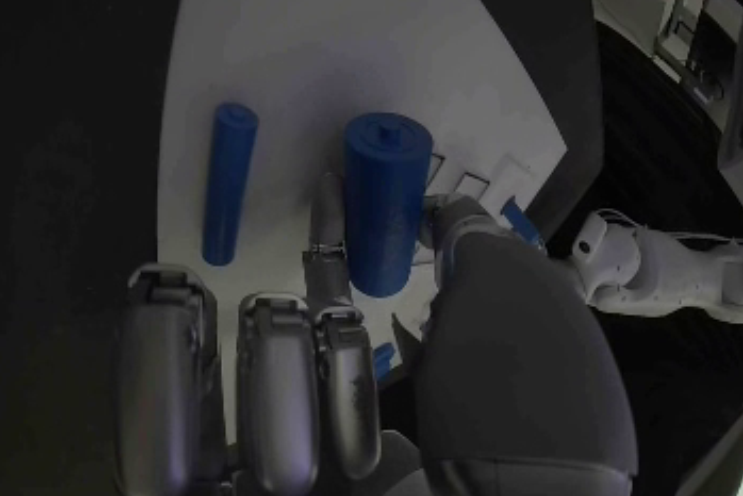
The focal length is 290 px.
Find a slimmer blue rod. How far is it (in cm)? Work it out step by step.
Position in the image: (228, 182)
Opposite edges: (221, 264), (237, 103)
Size in the image = √((237 − 221)² + (264 − 103)²) = 162 px
Real size ≈ 4.9 cm
Distance from the camera = focal length × real size / size in the image = 290 × 4.9 / 162 = 8.8 cm
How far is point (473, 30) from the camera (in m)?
0.12
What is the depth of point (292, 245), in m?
0.14
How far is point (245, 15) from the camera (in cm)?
6.7
